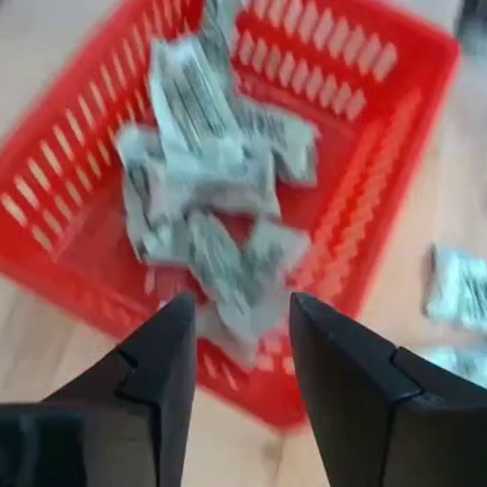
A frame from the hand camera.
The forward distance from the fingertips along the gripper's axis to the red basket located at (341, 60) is 103 millimeters.
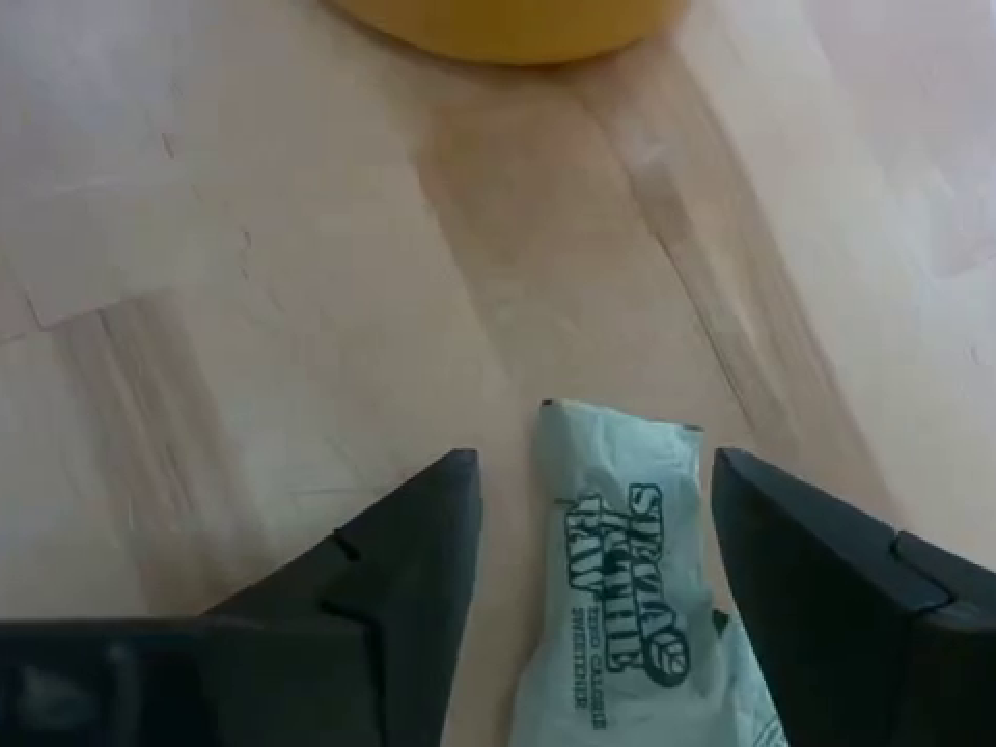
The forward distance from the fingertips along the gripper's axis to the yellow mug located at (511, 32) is 28 millimeters.
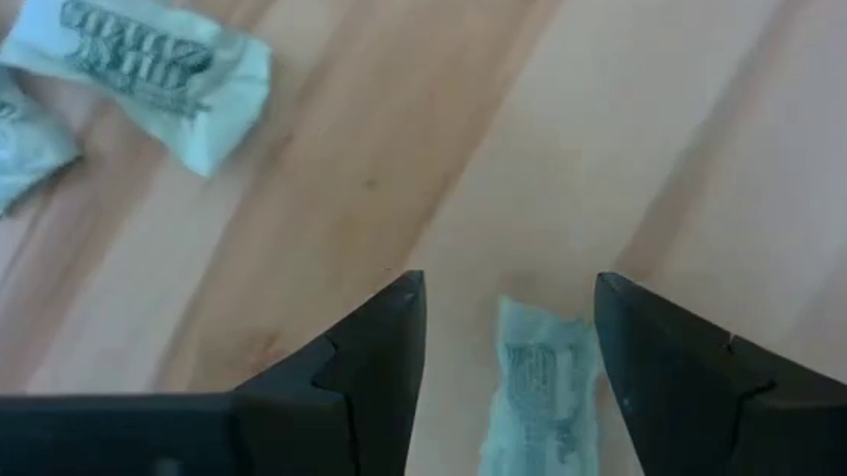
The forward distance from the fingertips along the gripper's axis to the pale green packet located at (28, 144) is 19 millimeters.
